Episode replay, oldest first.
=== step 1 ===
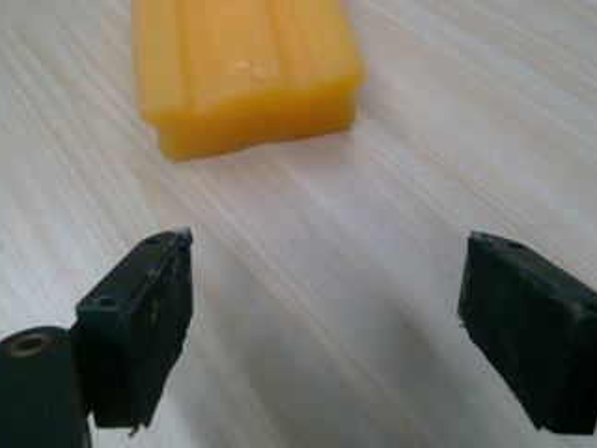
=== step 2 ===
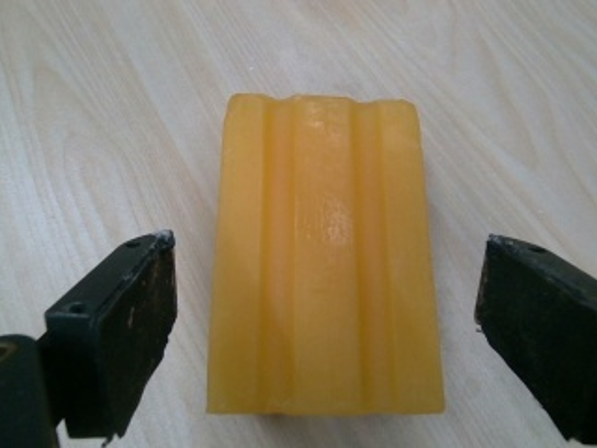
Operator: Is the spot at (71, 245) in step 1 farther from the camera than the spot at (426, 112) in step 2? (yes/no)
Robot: No
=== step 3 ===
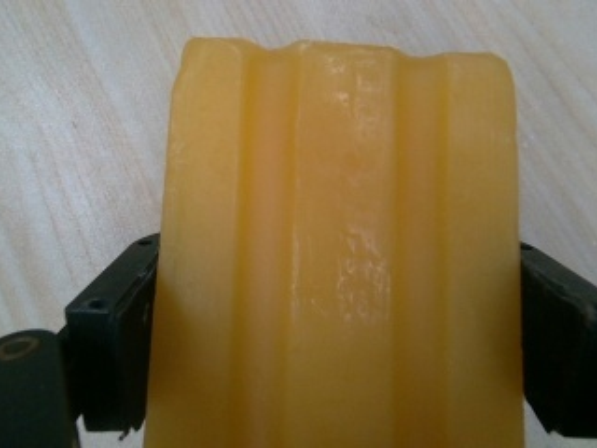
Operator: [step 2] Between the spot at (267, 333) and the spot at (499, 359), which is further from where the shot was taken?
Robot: The spot at (499, 359)
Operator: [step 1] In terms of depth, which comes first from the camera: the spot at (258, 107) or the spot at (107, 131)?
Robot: The spot at (258, 107)
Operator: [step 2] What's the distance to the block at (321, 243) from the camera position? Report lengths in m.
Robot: 0.133 m
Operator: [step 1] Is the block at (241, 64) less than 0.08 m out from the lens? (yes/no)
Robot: No
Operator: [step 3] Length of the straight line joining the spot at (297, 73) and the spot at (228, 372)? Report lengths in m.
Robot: 0.055 m
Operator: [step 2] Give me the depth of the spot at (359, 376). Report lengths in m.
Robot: 0.124 m
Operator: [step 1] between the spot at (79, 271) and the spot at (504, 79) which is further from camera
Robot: The spot at (504, 79)
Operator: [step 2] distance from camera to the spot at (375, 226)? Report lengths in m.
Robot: 0.135 m
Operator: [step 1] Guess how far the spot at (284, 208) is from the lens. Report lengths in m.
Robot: 0.140 m
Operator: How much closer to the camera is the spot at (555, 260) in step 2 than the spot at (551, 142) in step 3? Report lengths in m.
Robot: 0.035 m
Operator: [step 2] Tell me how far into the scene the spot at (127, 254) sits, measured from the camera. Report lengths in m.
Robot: 0.079 m
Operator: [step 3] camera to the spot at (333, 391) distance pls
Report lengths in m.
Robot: 0.068 m
